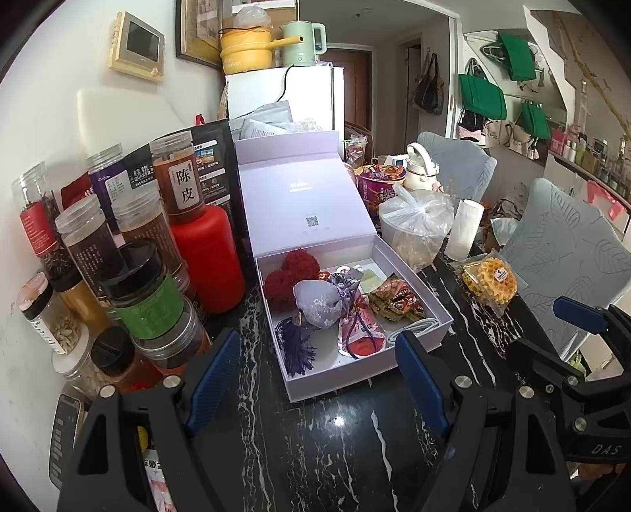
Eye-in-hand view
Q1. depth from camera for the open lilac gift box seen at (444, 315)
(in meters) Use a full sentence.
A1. Looking through the camera, the open lilac gift box seen at (444, 315) is about 0.289 m away.

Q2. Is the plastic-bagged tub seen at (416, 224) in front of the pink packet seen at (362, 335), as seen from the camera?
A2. No.

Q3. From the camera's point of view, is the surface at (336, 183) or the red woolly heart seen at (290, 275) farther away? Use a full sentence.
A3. Between the red woolly heart seen at (290, 275) and the surface at (336, 183), the more distant from the lens is the surface at (336, 183).

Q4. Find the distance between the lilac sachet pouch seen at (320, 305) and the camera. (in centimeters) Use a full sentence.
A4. The distance between the lens and the lilac sachet pouch seen at (320, 305) is 27.1 cm.

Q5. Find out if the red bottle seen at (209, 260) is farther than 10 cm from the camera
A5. Yes.

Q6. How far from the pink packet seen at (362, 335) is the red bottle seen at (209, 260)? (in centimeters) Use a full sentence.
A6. The distance from the red bottle seen at (209, 260) to the pink packet seen at (362, 335) is 23.2 cm.

